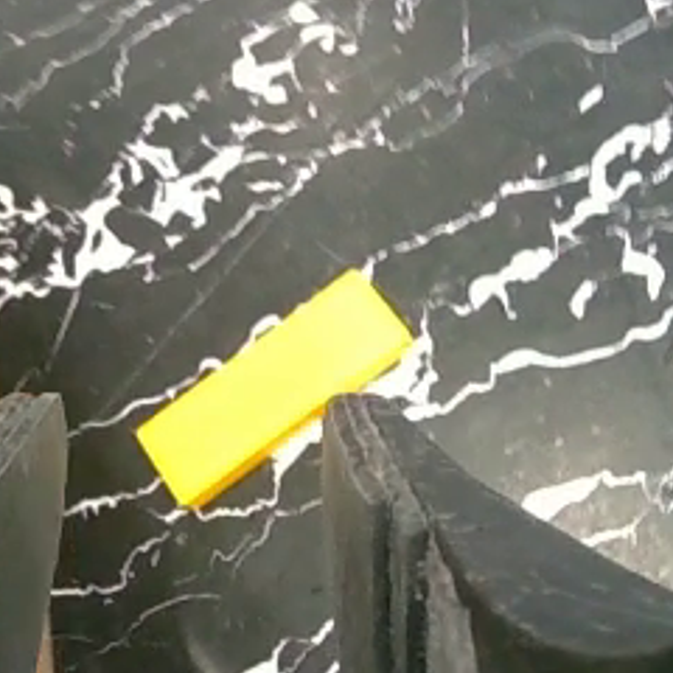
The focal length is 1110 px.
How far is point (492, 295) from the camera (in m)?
0.348
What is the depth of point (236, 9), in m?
0.411
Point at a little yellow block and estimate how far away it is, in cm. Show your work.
Location: (340, 337)
Opposite edges: (160, 473), (386, 306)
Size in the image = √((386 − 160)² + (473 − 306)²) = 281 px
True size ≈ 8.7 cm
Depth = focal length × true size / size in the image = 1110 × 8.7 / 281 = 34.4 cm
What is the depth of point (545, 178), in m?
0.356
